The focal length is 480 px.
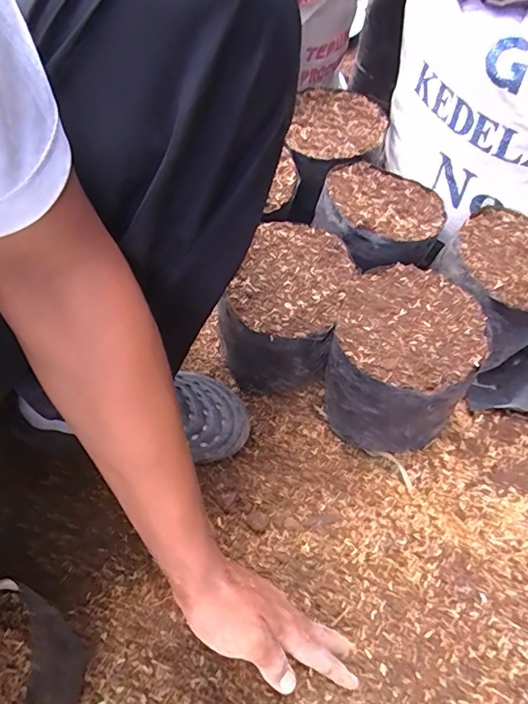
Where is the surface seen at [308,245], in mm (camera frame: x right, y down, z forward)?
(52, -124, 559)

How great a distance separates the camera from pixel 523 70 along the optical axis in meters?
0.515

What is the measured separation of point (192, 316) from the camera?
416 millimetres

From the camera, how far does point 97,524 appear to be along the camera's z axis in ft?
1.686

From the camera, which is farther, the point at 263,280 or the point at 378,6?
the point at 378,6

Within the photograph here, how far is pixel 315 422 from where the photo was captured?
0.607 m

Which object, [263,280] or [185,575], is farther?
[263,280]

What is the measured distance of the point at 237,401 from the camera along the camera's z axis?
1.921ft

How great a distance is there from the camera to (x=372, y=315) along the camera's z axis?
51.3 cm

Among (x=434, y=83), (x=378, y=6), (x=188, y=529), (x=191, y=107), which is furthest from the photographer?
(x=378, y=6)

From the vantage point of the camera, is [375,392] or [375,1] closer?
[375,392]

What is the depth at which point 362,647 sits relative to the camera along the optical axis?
43.6cm

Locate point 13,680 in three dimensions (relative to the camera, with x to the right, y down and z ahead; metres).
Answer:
(-0.194, 0.254, 0.373)

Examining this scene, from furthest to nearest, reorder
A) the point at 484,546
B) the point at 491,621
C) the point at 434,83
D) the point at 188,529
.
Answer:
the point at 434,83 > the point at 484,546 > the point at 491,621 > the point at 188,529

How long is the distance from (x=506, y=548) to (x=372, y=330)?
0.271 metres

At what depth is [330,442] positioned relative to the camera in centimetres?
58.5

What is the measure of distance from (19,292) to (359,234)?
39.6 centimetres

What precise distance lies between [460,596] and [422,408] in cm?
18.6

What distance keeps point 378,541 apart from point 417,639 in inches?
3.76

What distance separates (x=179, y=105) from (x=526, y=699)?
52.9 cm

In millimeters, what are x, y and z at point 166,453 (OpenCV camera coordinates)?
(-67, 69, 330)

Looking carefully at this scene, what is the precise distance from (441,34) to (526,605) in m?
0.643

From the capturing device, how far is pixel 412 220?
0.602 meters
